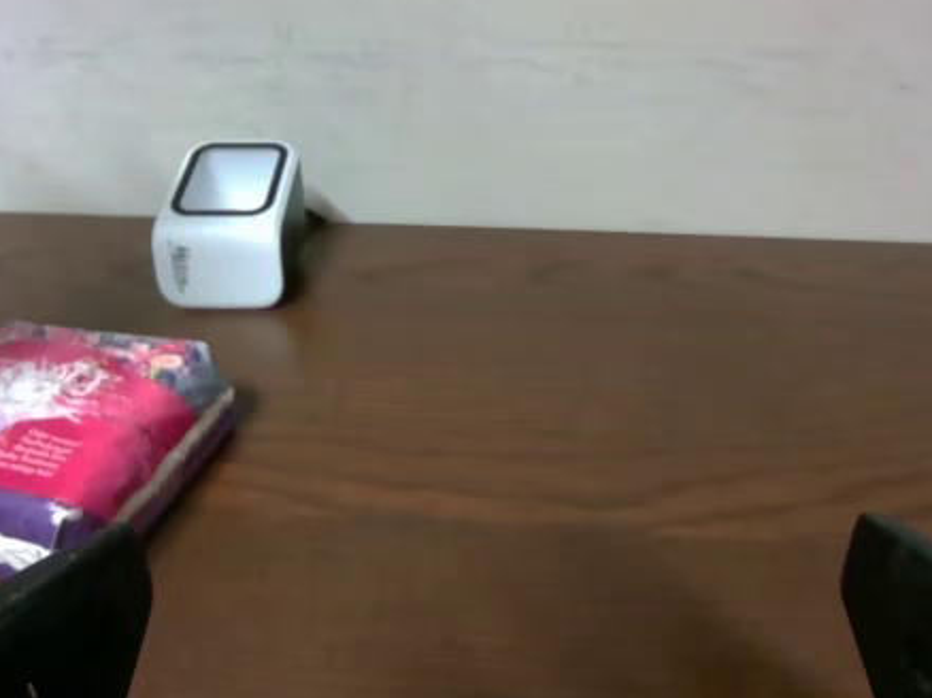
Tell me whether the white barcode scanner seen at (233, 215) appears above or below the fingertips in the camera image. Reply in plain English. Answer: In the camera image, the white barcode scanner seen at (233, 215) is above the fingertips.
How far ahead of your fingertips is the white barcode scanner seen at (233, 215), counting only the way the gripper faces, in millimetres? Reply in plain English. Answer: Something like 377 millimeters.
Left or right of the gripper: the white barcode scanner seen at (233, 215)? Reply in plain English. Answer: The white barcode scanner seen at (233, 215)? left.
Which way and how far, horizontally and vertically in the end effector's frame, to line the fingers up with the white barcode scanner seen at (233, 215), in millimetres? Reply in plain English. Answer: The gripper should go 171 millimeters left and 48 millimeters down.
